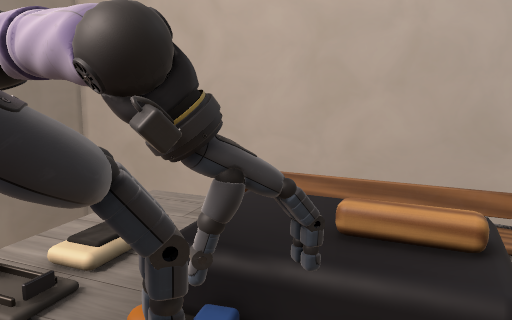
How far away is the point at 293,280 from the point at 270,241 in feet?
0.265

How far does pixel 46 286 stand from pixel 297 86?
82.34 inches

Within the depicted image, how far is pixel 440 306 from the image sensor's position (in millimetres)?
473

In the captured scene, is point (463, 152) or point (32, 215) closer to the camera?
point (463, 152)

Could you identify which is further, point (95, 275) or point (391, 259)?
point (95, 275)

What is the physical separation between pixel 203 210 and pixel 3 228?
283.5cm

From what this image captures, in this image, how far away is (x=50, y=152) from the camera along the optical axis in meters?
0.132

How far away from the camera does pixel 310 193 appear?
113.7 cm

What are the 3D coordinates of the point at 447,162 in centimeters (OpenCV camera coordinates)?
(103.4, 1.4, 232.6)

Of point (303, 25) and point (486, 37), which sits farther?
point (303, 25)

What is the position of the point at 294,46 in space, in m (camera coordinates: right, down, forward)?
(0.227, -0.668, 2.535)

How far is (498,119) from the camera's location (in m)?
2.202

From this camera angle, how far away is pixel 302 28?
2.500m

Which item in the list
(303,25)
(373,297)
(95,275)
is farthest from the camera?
(303,25)

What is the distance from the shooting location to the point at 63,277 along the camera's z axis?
750mm

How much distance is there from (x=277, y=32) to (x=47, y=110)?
5.395ft

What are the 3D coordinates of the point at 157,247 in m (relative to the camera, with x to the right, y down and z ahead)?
(-0.039, 0.035, 0.173)

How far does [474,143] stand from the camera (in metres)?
2.261

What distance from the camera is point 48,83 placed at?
2.920 m

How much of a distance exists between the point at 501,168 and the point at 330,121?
36.47 inches

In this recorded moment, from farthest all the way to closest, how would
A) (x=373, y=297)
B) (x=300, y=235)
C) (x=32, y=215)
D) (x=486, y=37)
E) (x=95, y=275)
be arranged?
(x=32, y=215) → (x=486, y=37) → (x=95, y=275) → (x=373, y=297) → (x=300, y=235)

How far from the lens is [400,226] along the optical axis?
58.3 cm

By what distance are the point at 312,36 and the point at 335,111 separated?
0.452 m
